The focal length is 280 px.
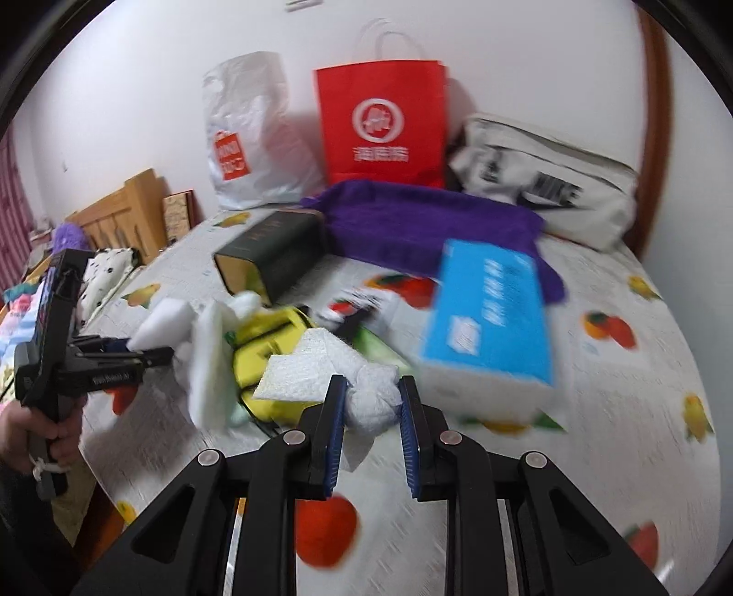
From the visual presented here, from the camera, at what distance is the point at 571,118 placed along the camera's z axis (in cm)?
37.3

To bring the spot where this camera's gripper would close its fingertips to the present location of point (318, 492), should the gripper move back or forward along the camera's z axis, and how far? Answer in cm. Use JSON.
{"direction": "back", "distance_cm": 6.8}

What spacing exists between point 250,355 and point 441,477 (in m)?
0.172

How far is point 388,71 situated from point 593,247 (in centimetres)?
46.1

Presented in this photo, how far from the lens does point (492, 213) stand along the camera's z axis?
0.407 m

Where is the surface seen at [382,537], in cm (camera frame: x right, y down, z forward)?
(0.6, 13.3, 12.7)

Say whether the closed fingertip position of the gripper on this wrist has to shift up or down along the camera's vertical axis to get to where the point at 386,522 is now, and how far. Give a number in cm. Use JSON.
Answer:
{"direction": "down", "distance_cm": 8.9}

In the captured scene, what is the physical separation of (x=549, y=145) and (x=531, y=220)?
14.5 centimetres

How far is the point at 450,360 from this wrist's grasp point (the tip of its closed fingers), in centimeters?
5.4

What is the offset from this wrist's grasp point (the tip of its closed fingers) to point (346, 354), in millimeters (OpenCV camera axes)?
(-14, -16, 5)

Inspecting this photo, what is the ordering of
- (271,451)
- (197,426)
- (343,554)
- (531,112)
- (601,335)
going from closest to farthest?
(271,451)
(343,554)
(197,426)
(601,335)
(531,112)

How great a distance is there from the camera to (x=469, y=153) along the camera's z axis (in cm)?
41.9

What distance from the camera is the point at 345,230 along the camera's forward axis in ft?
1.088

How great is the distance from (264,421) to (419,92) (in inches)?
19.60

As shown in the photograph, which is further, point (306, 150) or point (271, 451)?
point (306, 150)

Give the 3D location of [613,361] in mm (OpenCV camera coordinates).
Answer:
(241, 50, 202)

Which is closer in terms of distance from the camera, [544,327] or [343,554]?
[343,554]

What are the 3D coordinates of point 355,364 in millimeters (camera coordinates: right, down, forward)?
(-8, 24, 127)

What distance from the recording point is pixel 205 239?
445 mm

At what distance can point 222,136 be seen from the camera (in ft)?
1.309

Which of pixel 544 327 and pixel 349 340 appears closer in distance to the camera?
pixel 544 327

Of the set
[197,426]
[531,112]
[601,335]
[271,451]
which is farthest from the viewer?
[531,112]

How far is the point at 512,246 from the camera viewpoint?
0.321m

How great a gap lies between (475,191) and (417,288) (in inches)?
9.92

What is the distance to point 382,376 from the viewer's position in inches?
4.42

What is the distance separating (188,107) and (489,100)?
0.818 metres

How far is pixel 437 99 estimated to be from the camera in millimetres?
363
